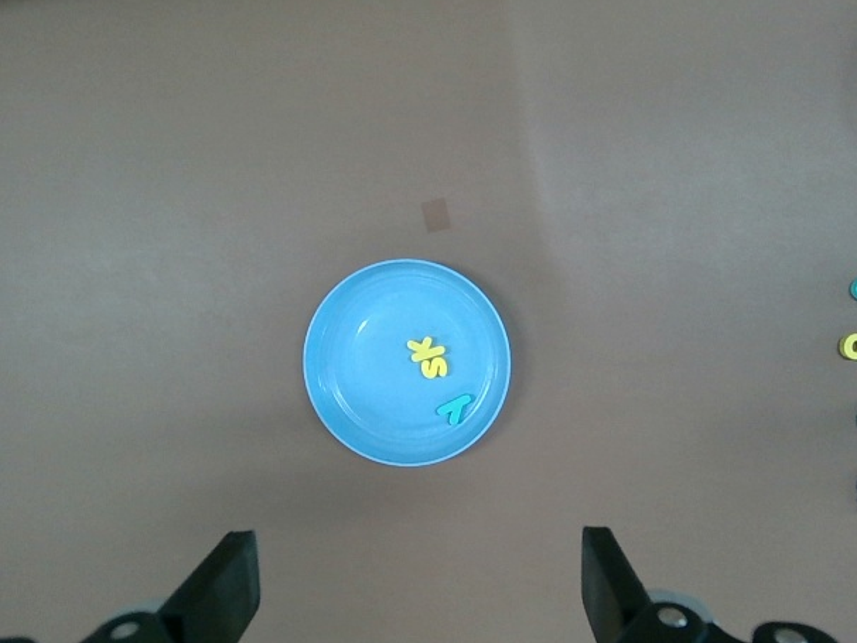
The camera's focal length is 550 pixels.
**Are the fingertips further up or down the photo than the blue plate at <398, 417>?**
down

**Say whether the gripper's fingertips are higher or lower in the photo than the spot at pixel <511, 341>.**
lower

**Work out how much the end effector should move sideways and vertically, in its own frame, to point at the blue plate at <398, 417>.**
4.9 cm left; 5.5 cm down

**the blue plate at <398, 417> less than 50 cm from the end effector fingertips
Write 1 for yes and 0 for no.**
1

